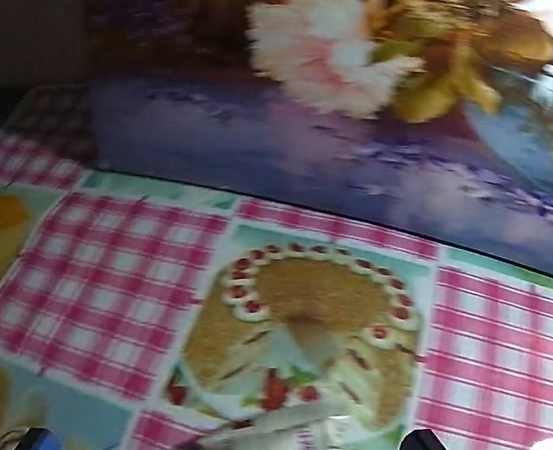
Q1. I need the actual distance from point (139, 426) to the large flower painting seen at (379, 21), not the on-screen one. (in inches) Reply in plain English.
A1. About 8.9 inches, straight-line.

Q2. Estimate the distance from the camera to the large flower painting seen at (379, 21). (in inches) Reply in plain English.
A2. It's roughly 8.2 inches from the lens.

Q3. Point (5, 5) is how far from the camera? (in inches) Reply in plain English.
A3. The camera is 14.6 inches from point (5, 5).

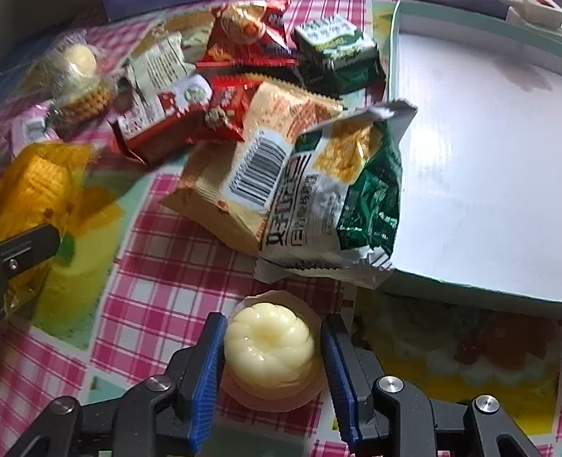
Q4. I need the actual distance from point (176, 291) to point (512, 70), not the on-screen one. (in inches) Reply in plain English.
A4. About 11.6 inches, straight-line.

Q5. Estimate the distance from the camera to point (486, 118). (in inches) Reply in plain English.
A5. It's roughly 7.0 inches from the lens.

Q6. The jelly cup seen at (271, 348) is how far from the camera? (in inches) Reply in plain English.
A6. The camera is 3.7 inches from the jelly cup seen at (271, 348).

